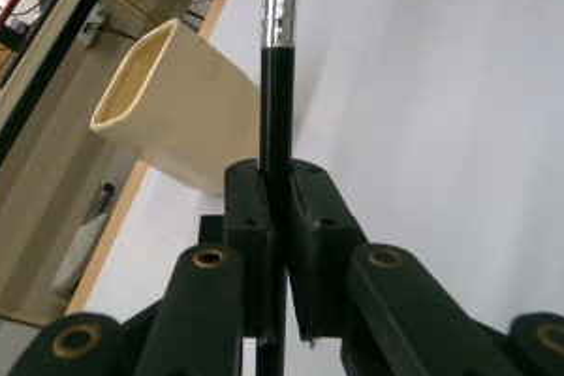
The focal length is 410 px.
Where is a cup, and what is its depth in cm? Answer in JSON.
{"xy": [177, 109], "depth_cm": 25.4}
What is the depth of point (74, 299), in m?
0.494
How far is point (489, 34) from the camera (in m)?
0.213
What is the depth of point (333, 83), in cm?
29.1
